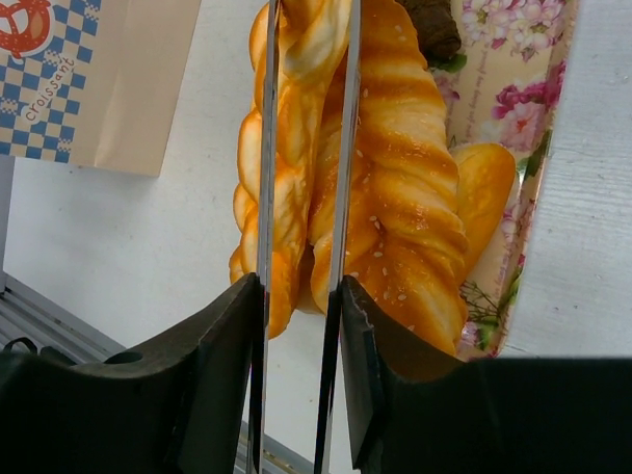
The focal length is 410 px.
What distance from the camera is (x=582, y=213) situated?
251mm

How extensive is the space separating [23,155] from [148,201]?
5.52 inches

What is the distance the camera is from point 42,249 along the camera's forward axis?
60.5cm

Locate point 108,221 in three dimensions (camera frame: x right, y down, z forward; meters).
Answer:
(-0.262, -0.019, 0.512)

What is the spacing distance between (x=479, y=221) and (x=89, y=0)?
359 millimetres

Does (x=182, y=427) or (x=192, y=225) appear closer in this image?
(x=182, y=427)

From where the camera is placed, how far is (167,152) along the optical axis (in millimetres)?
455

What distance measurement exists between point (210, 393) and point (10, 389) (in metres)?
0.054

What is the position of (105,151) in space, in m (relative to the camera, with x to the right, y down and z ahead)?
(-0.210, -0.085, 0.403)

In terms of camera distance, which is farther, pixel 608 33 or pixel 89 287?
pixel 89 287

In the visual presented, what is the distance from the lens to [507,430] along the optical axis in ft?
0.100

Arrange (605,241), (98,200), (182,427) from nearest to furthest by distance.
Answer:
1. (182,427)
2. (605,241)
3. (98,200)

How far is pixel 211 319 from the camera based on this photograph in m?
0.099

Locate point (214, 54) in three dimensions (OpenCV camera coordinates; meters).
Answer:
(-0.104, -0.188, 0.417)

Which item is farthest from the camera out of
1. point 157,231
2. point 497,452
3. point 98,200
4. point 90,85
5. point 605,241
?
point 98,200

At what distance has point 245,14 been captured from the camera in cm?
39.6

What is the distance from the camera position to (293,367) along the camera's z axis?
36.4cm

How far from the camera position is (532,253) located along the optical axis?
26.5 cm

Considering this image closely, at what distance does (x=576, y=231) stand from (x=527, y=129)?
7.2 centimetres

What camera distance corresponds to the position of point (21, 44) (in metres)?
0.315

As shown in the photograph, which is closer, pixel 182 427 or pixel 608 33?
pixel 182 427

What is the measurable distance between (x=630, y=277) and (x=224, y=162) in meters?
0.341

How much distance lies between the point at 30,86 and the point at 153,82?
0.371ft
